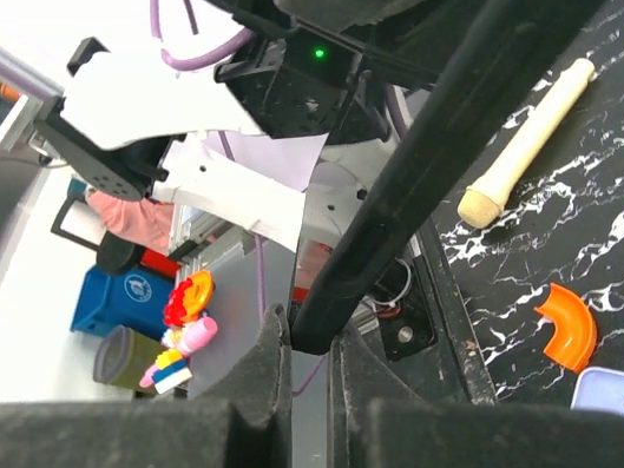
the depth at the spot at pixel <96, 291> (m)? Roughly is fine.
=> ~2.34 m
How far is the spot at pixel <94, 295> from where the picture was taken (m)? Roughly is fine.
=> ~2.31 m
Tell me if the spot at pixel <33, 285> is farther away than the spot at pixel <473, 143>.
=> yes
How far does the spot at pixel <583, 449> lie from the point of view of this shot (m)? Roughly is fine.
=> ~0.03 m
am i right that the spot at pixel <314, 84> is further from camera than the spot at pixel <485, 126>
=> yes
